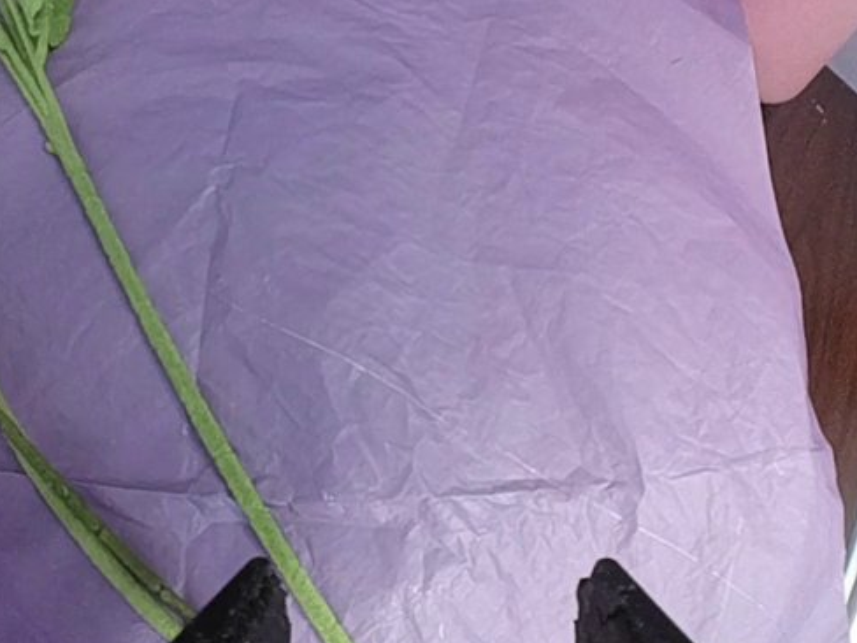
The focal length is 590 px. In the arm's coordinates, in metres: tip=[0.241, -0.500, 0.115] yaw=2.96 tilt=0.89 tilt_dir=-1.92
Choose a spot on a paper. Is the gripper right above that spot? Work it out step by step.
Paper: pixel (452, 227)
Where the gripper would land: (373, 570)
Offset right in the picture ~ 0.026 m
Offset up in the picture ~ 0.129 m
Picture right, in the arm's axes = (cos(yaw), sin(yaw)) = (cos(2.96), sin(2.96)) = (-0.984, 0.181)
Picture up, in the arm's axes = (-sin(yaw), cos(yaw)) = (-0.181, -0.984)
Move = offset right * picture right + offset up * picture up = 0.026 * (-0.984, 0.181) + 0.129 * (-0.181, -0.984) = (-0.049, -0.122) m
Target = tip + move = (0.241, -0.500) + (-0.049, -0.122) = (0.192, -0.622) m
Distance to move = sqrt((-0.049)**2 + (-0.122)**2) = 0.131 m
Lined up (within 0.02 m)? 0.131 >= 0.02, so no
